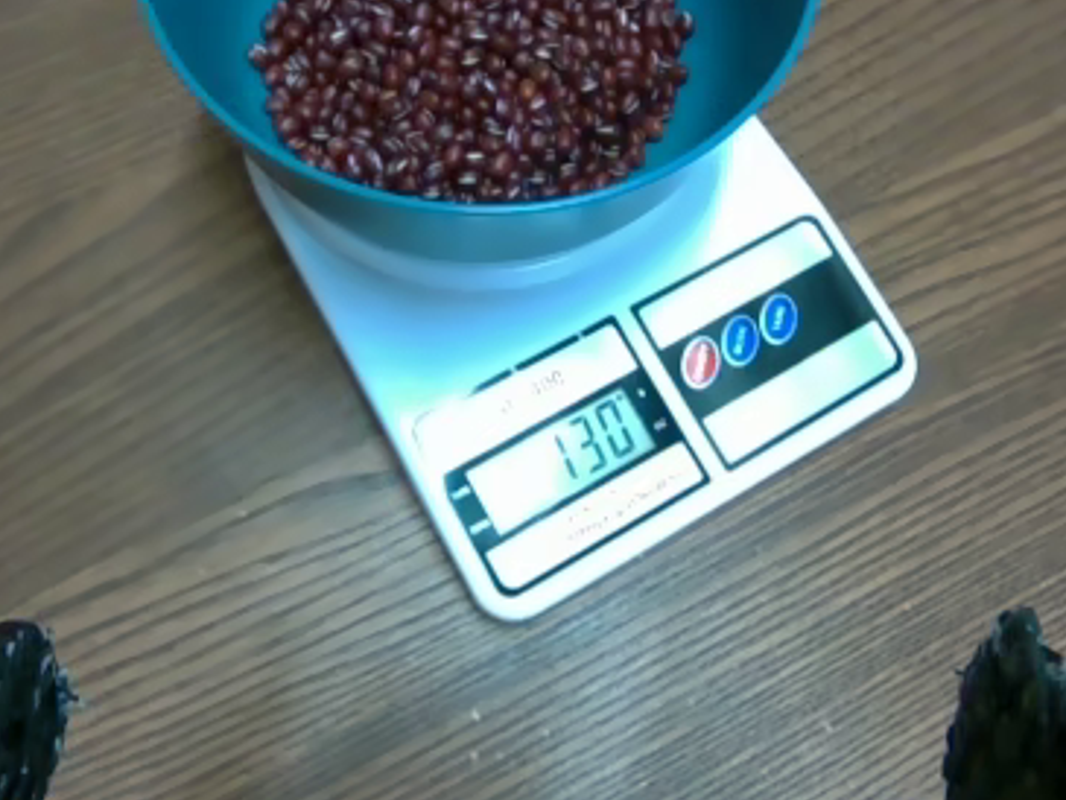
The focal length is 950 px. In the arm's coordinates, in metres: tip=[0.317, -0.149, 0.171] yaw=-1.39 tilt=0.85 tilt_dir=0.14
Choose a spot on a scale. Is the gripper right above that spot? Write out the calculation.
Scale: pixel (381, 313)
Spot straight below the gripper: (485, 716)
Error right in the image ≈ -0.033 m
Error up in the image ≈ 0.108 m
Image right, in the arm's axes = (cos(yaw), sin(yaw)) = (cos(-1.39), sin(-1.39)) = (0.180, -0.984)
Image up, in the arm's axes = (-sin(yaw), cos(yaw)) = (0.984, 0.180)
Move = error right × image right + error up × image up = -0.033 × (0.180, -0.984) + 0.108 × (0.984, 0.180) = (0.100, 0.052) m
Goal = tip + move = (0.317, -0.149) + (0.100, 0.052) = (0.417, -0.097) m
Distance to move = √(0.100² + 0.052²) = 0.113 m
Lined up (within 0.02 m)? 0.113 ≥ 0.02, so no
